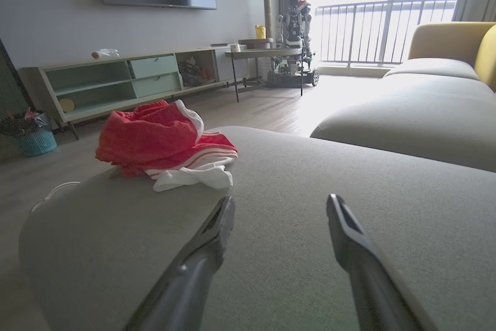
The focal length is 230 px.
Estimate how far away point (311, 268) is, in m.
0.21
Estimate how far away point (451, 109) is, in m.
0.66
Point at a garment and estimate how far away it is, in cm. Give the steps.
Position in the image: (156, 141)
Opposite edges: (104, 126), (235, 158)
Apparent span = √((235 - 104)² + (158 - 126)²) = 135 px
Actual span ≈ 20.7 cm
Depth = focal length · actual span / apparent span = 230 · 20.7 / 135 = 35.3 cm
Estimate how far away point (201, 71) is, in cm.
244.8
